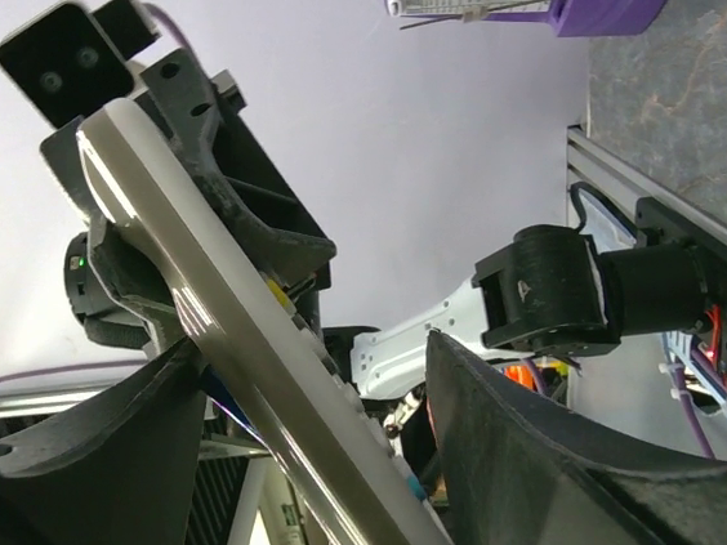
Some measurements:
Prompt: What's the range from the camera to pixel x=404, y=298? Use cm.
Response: About 76.7 cm

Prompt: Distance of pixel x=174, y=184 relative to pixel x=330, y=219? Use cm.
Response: About 60.5 cm

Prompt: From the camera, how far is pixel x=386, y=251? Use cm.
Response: About 73.8 cm

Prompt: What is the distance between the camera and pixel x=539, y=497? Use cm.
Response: About 7.5 cm

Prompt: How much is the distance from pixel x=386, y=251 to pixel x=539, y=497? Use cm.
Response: About 66.5 cm

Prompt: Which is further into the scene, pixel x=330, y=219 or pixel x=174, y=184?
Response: Pixel x=330, y=219

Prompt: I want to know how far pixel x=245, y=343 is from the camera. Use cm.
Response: About 11.2 cm

